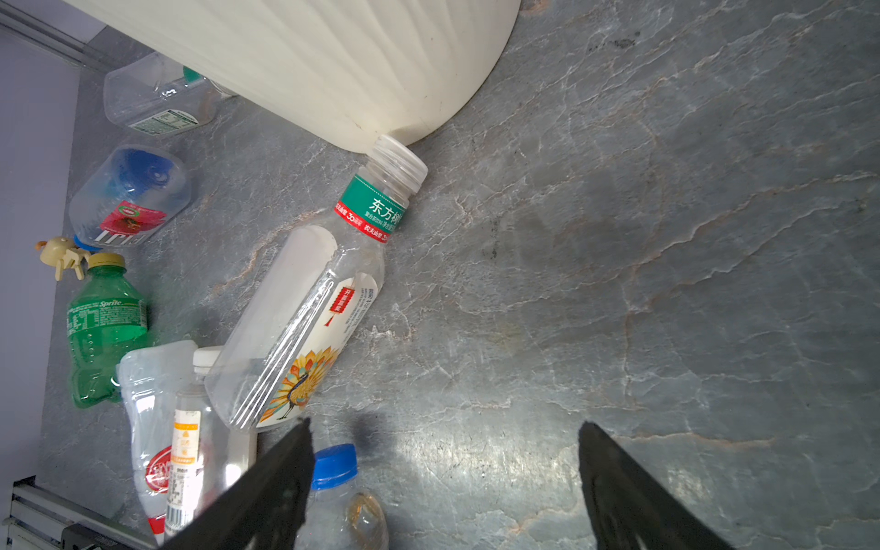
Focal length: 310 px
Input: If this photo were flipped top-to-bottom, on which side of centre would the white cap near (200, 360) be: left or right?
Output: Left.
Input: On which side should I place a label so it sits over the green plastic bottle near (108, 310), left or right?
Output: Left.
